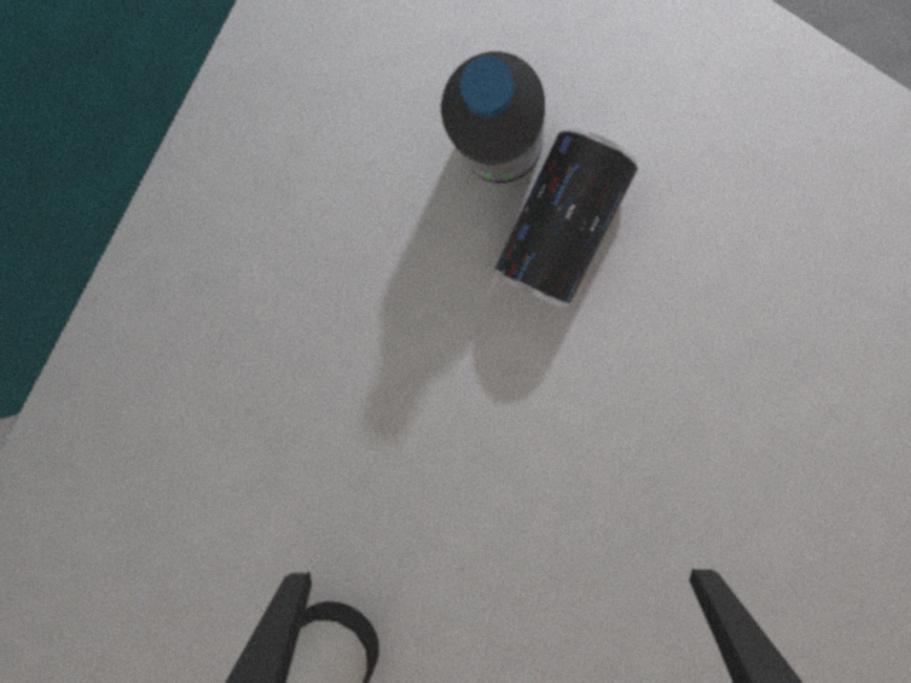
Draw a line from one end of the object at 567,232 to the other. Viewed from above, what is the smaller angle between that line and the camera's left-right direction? about 65 deg
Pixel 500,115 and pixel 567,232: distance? about 0.105 metres
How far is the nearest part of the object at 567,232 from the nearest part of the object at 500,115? about 0.008 metres
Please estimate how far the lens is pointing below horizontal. about 79 deg
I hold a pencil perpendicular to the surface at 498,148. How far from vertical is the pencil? about 55 deg
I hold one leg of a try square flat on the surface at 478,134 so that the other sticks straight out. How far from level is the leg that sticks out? about 35 deg
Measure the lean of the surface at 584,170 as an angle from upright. about 84 deg
